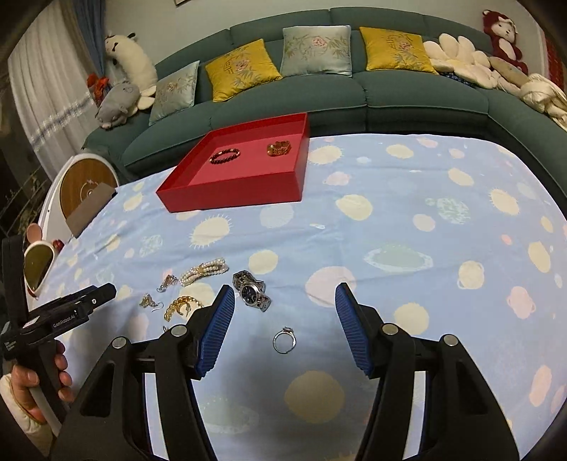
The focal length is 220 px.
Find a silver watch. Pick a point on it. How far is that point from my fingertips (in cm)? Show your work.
Where the fingertips would meet: pixel (285, 290), depth ≈ 12.9 cm
Silver watch: pixel (251, 288), depth ≈ 20.3 cm
Forward = object depth - fingertip depth = 20.3 - 12.9 = 7.4 cm
Right of the fingertips ≈ -3.3 cm
Down from the fingertips ≈ 2.0 cm
Straight-line distance = √(forward² + right² + down²) = √(7.4² + (-3.3)² + 2.0²) = 8.3 cm
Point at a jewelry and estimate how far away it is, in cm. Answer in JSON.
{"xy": [213, 160], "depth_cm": 44.2}
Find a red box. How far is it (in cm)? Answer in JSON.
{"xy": [257, 178], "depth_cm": 27.5}
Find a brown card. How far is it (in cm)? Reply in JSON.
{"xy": [103, 192], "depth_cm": 52.9}
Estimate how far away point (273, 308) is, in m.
0.199
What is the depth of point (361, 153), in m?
0.344
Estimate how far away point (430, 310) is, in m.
0.155
